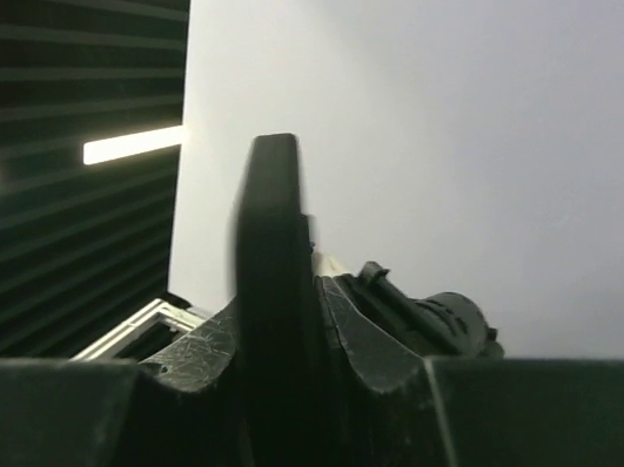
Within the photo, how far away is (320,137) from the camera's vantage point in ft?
2.492

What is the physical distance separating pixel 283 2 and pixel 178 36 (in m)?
1.986

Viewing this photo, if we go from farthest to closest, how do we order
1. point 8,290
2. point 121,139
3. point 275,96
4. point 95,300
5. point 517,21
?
point 95,300
point 121,139
point 8,290
point 275,96
point 517,21

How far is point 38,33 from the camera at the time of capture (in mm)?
1727

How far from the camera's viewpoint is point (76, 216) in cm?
220.1

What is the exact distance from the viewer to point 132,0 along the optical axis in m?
2.113

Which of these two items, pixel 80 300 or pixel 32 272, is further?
pixel 80 300

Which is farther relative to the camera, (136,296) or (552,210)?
(136,296)

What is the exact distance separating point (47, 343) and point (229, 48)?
207.8 centimetres

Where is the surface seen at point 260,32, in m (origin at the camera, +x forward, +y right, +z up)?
(0.737, -0.084, 0.327)

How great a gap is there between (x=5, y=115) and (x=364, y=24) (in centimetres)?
161.9

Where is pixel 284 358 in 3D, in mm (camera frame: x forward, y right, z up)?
(77, -5, -21)

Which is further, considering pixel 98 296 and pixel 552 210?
pixel 98 296

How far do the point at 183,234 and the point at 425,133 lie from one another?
0.513 metres

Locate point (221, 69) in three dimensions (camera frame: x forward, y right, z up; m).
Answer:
(0.784, -0.156, 0.282)

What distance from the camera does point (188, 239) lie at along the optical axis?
0.930 m

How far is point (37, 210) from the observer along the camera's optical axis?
199.6 centimetres

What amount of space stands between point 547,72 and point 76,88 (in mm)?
1958

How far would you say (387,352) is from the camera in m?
0.082

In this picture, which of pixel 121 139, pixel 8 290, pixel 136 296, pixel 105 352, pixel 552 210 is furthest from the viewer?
pixel 136 296

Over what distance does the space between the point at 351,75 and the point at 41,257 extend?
192.2cm

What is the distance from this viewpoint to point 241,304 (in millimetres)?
76

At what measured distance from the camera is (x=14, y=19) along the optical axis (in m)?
1.650
